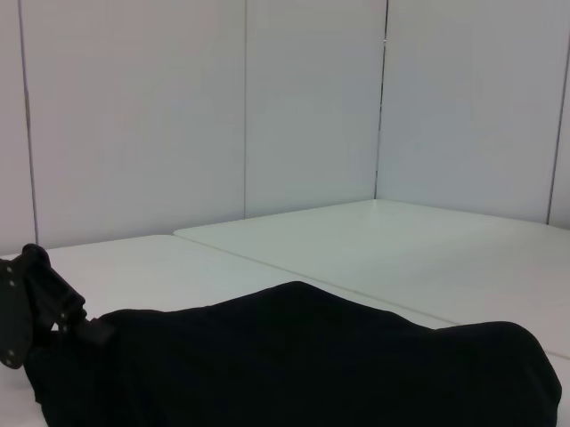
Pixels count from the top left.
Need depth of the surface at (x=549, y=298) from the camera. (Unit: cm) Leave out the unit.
63
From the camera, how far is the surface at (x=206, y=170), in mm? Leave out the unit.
994
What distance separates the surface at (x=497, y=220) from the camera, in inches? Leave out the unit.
44
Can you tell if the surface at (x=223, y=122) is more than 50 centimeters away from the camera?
yes
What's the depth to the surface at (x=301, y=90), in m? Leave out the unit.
1.11
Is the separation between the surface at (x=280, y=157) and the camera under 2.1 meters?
yes
